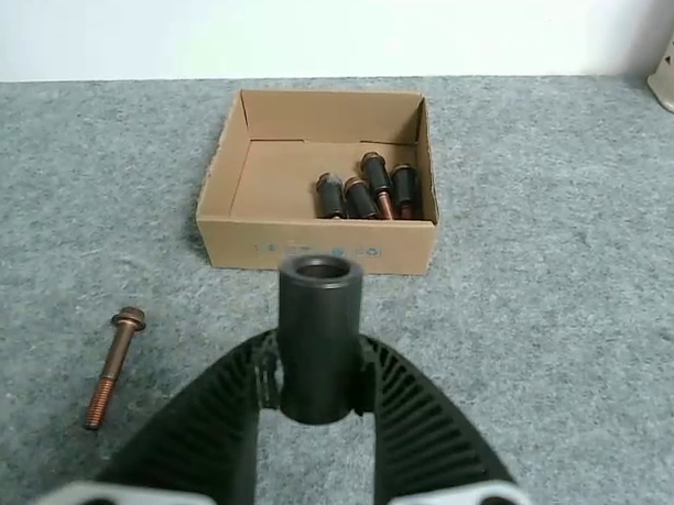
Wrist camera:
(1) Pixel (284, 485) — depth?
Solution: ~0.256 m
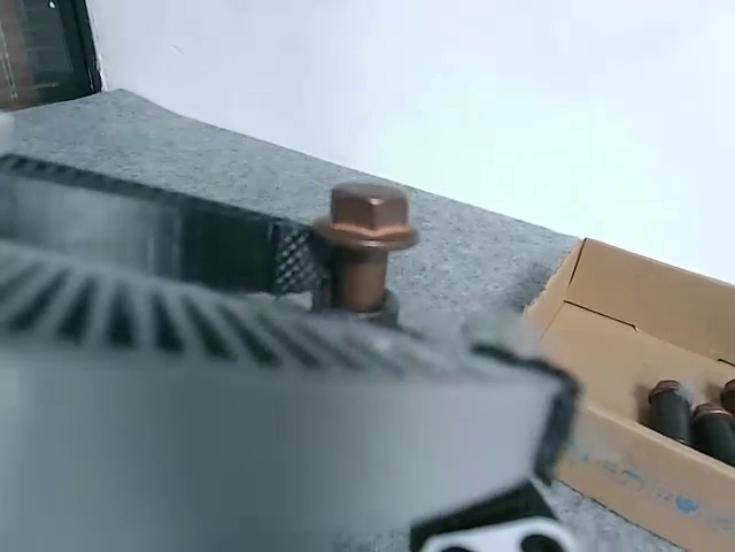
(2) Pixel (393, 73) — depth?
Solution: ~0.469 m
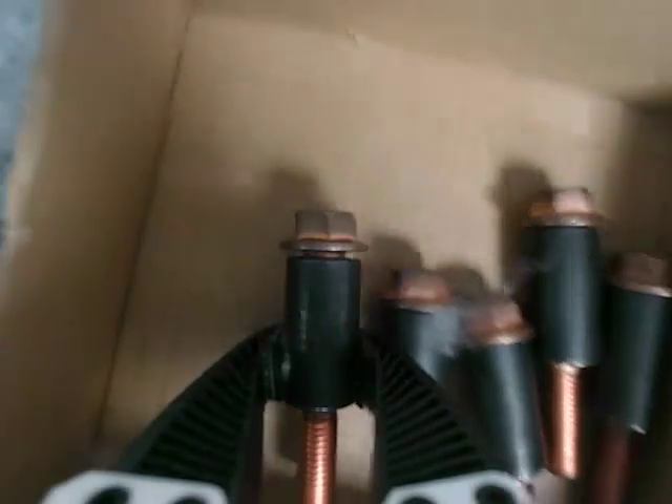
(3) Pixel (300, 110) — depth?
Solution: ~0.130 m
